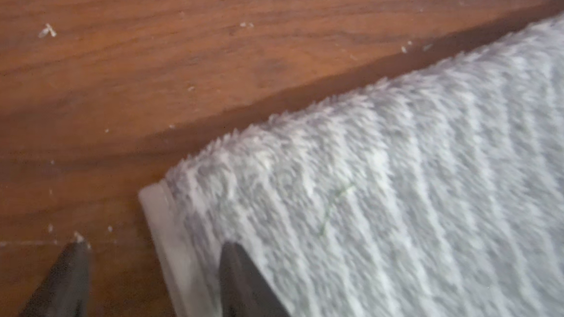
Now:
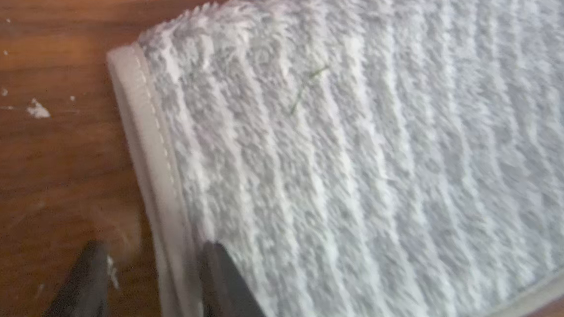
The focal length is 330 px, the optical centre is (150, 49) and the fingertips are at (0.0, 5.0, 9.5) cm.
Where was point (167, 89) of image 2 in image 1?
[195, 225]
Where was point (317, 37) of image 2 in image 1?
[338, 157]
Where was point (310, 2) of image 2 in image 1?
[327, 125]
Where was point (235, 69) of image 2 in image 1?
[259, 194]
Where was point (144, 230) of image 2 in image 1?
out of view
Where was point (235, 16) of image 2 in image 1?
[255, 146]
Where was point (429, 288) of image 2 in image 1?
out of view
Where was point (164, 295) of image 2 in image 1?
out of view
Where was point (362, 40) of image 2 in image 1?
[385, 155]
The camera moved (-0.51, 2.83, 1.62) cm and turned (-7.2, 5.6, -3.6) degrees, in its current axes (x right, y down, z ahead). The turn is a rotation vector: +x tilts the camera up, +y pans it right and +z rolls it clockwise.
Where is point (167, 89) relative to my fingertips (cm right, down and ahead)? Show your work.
In image 1: (195, 225)
Lens distortion: small, but non-square pixels can throw off triangulation
Depth by eye ≈ 9.7 cm
Right of the camera = (x − centre x) × depth ÷ focal length = (167 − 150) × 9.7 ÷ 330 = 0.5 cm
Down from the camera = (y − centre y) × depth ÷ focal length = (89 − 49) × 9.7 ÷ 330 = 1.2 cm
Offset = (right, down, depth) − fingertips = (0.5, 1.2, 9.7) − (0.0, 5.0, 9.5) = (0.5, -3.8, 0.2) cm
Would closing now pinch that exact spot? no
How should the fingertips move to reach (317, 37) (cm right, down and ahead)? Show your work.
In image 1: (338, 157)
Lens distortion: small, but non-square pixels can throw off triangulation
Depth by eye ≈ 10.8 cm
Right of the camera = (x − centre x) × depth ÷ focal length = (317 − 150) × 10.8 ÷ 330 = 5.5 cm
Down from the camera = (y − centre y) × depth ÷ focal length = (37 − 49) × 10.8 ÷ 330 = -0.4 cm
Offset = (right, down, depth) − fingertips = (5.5, -0.4, 10.8) − (0.0, 5.0, 9.5) = (5.5, -5.4, 1.3) cm
Would closing now pinch that exact spot? no
